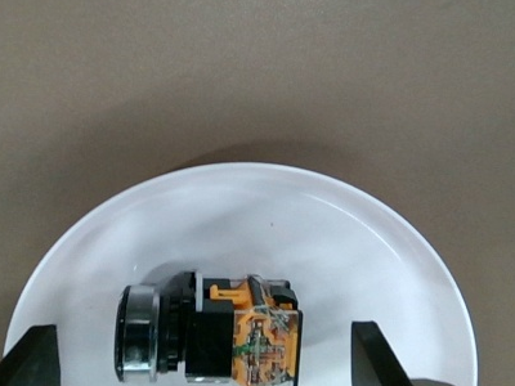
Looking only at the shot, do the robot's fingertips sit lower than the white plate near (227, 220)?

yes

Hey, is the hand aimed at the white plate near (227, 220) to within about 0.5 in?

no

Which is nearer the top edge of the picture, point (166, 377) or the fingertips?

the fingertips

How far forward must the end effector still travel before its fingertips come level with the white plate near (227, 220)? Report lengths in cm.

3.5

